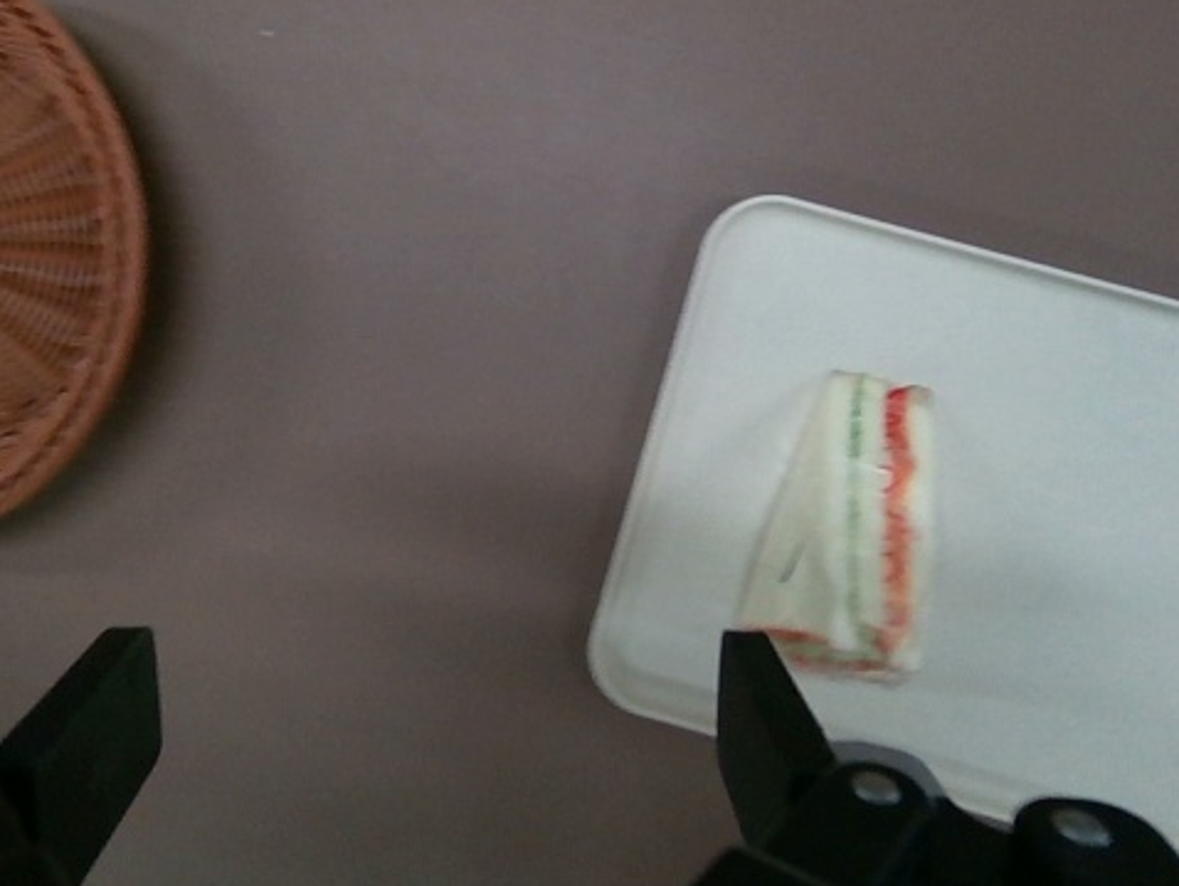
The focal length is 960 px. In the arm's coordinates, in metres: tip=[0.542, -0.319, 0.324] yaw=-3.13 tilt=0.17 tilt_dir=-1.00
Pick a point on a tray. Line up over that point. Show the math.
Tray: at (1111, 657)
Spot straight below the gripper: (547, 423)
Gap right in the image ~ 0.276 m
Gap up in the image ~ -0.114 m
Image right, in the arm's axes = (cos(yaw), sin(yaw)) = (cos(-3.13), sin(-3.13)) = (-1.000, -0.012)
Image up, in the arm's axes = (-sin(yaw), cos(yaw)) = (0.012, -1.000)
Move = gap right * image right + gap up * image up = 0.276 * (-1.000, -0.012) + (-0.114) * (0.012, -1.000) = (-0.277, 0.111) m
Target = tip + move = (0.542, -0.319) + (-0.277, 0.111) = (0.265, -0.208) m
Distance to move = sqrt((-0.277)**2 + 0.111**2) = 0.298 m
Lined up to begin with (within 0.02 m)? 0.298 >= 0.02, so no
